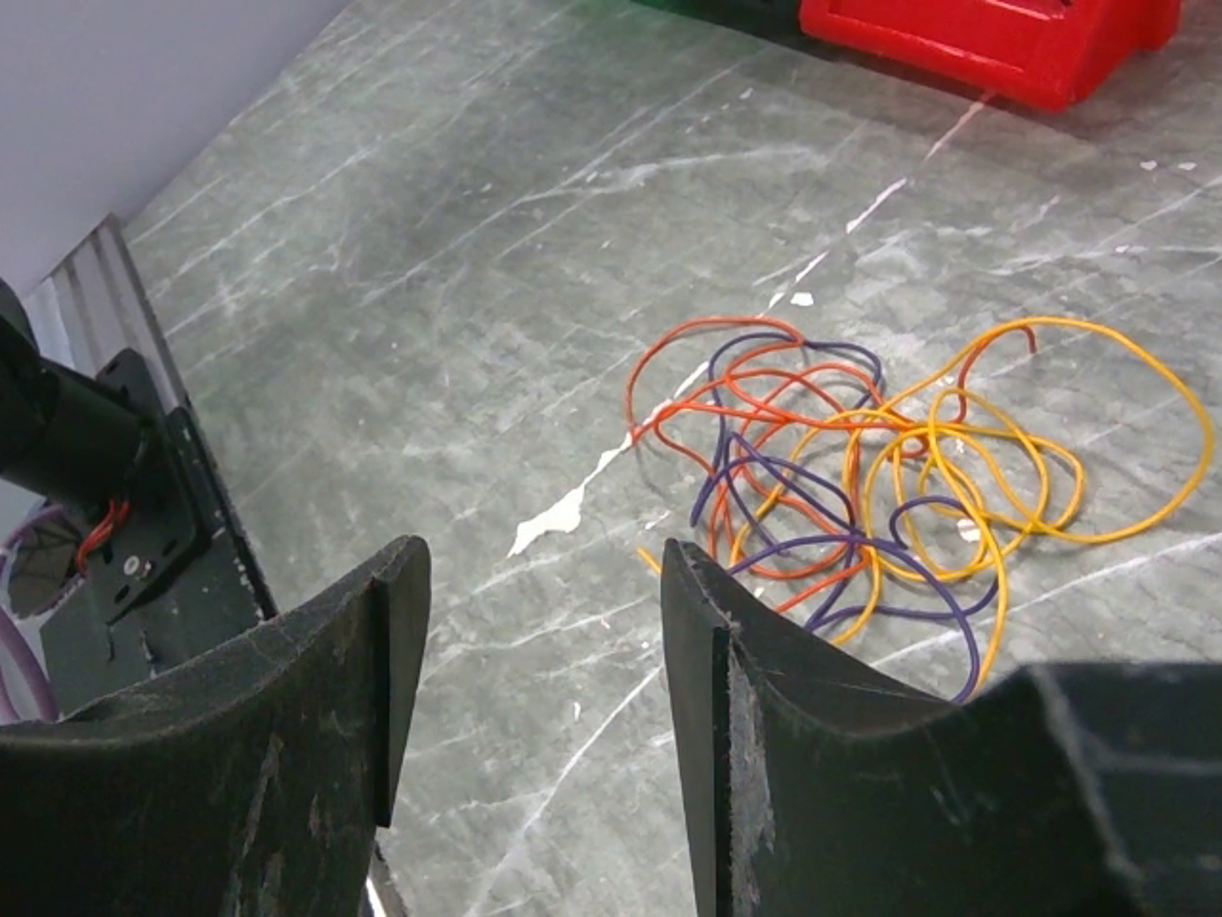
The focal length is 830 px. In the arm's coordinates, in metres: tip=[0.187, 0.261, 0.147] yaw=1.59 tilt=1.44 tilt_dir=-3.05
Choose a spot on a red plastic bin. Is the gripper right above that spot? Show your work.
Red plastic bin: pixel (1035, 48)
Going straight down, the gripper lands at: (760, 727)
Gap right in the picture ≈ 0.131 m
Gap up in the picture ≈ 0.201 m
Picture right, in the arm's axes = (cos(yaw), sin(yaw)) = (cos(1.59), sin(1.59)) = (-0.019, 1.000)
Picture up, in the arm's axes = (-sin(yaw), cos(yaw)) = (-1.000, -0.019)
Move = gap right * picture right + gap up * picture up = 0.131 * (-0.019, 1.000) + 0.201 * (-1.000, -0.019) = (-0.203, 0.127) m
New position = tip + move = (0.187, 0.261) + (-0.203, 0.127) = (-0.016, 0.388) m
Length of the move = sqrt((-0.203)^2 + 0.127^2) = 0.239 m
Lined up (within 0.02 m)? 0.239 >= 0.02, so no
